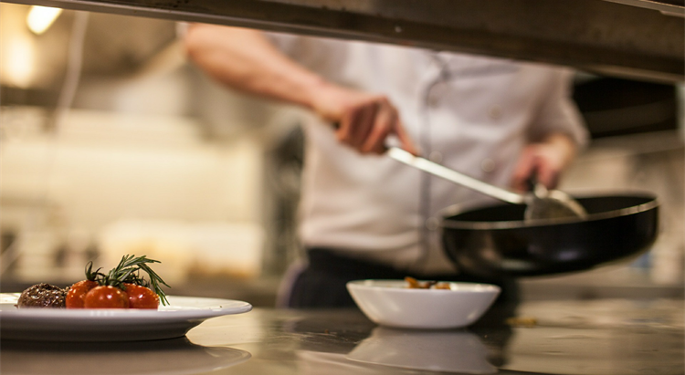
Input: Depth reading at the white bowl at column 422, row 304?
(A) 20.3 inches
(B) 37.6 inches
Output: B
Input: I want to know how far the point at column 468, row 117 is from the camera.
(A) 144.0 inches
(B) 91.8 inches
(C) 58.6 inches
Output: C
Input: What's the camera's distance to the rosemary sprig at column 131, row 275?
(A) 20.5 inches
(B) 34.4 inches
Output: B
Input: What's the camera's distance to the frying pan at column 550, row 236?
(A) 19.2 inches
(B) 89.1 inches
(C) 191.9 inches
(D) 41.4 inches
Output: D
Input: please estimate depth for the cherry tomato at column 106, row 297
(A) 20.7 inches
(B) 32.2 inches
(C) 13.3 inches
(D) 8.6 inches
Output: B
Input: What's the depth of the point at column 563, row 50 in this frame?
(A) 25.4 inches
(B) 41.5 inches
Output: B
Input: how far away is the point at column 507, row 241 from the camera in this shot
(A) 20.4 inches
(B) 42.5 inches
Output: B
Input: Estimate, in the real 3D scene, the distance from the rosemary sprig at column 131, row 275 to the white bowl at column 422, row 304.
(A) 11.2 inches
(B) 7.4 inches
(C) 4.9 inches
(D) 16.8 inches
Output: A
